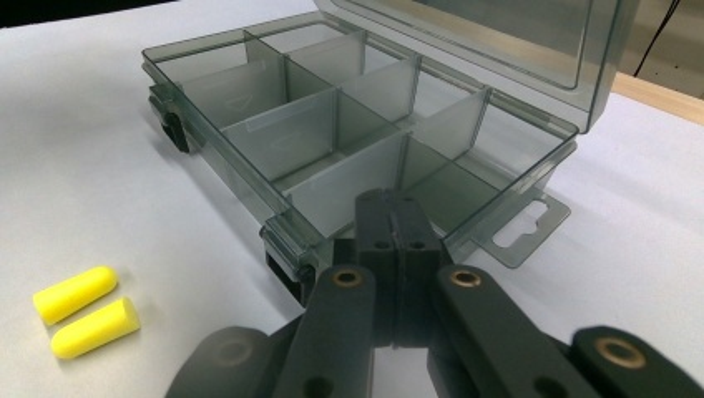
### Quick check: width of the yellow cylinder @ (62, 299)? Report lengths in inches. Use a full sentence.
The yellow cylinder @ (62, 299) is approximately 0.4 in in width.

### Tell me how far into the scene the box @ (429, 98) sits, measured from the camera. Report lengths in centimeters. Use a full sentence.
The box @ (429, 98) sits 21.9 cm from the camera.

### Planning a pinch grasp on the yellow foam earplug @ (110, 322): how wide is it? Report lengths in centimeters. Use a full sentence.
The estimated width of the yellow foam earplug @ (110, 322) is 1.1 cm.

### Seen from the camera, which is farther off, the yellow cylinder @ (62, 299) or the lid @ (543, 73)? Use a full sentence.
Of the pair the yellow cylinder @ (62, 299) and the lid @ (543, 73), the one farther out is the lid.

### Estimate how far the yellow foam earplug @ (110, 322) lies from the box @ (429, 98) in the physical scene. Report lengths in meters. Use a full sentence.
In the real scene, the box @ (429, 98) and the yellow foam earplug @ (110, 322) are separated by 0.191 m, point to point.

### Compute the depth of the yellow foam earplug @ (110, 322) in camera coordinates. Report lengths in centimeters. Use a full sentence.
The yellow foam earplug @ (110, 322) is at a depth of 12.1 cm.

